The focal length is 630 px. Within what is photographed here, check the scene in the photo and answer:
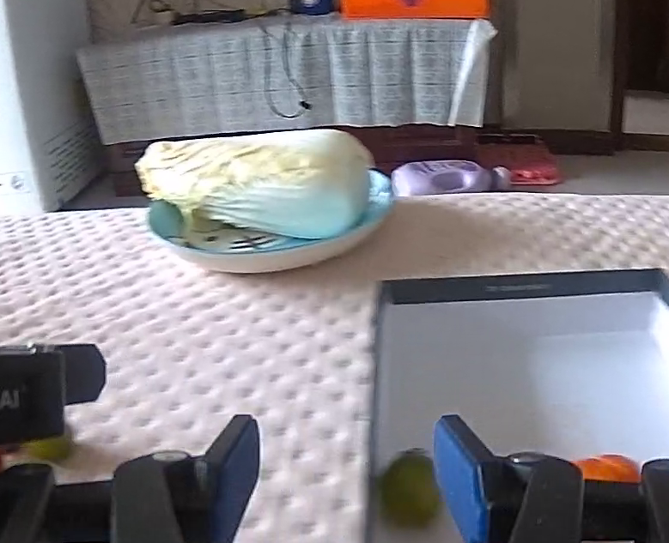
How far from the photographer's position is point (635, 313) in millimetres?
357

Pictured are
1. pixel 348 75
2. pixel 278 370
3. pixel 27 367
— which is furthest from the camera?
pixel 348 75

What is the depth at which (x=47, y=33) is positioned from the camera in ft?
5.812

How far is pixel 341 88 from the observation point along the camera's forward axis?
1.775 meters

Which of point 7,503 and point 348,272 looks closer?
point 7,503

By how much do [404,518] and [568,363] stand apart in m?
0.151

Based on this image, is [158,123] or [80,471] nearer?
[80,471]

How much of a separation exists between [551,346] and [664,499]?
29.2cm

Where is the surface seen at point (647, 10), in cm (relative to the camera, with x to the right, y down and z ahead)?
(170.1, -143.1, 297.4)

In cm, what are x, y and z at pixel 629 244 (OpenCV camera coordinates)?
(23.8, -2.3, 47.7)

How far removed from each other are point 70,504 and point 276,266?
1.220 feet

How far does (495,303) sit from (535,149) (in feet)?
5.952

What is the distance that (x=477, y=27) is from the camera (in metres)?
1.614

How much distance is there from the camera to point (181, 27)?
6.253 feet

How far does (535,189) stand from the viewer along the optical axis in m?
1.874

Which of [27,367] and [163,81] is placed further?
[163,81]

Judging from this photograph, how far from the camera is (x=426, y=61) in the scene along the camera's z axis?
1.702 metres

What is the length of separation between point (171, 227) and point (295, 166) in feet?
0.416

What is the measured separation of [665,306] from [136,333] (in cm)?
33.8

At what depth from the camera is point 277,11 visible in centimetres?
200.9

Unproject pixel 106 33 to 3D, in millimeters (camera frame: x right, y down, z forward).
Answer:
(-861, -897, 2173)

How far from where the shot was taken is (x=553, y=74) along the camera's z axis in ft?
6.746

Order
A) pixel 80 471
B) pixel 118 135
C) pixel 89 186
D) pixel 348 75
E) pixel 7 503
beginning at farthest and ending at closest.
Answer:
1. pixel 89 186
2. pixel 118 135
3. pixel 348 75
4. pixel 80 471
5. pixel 7 503
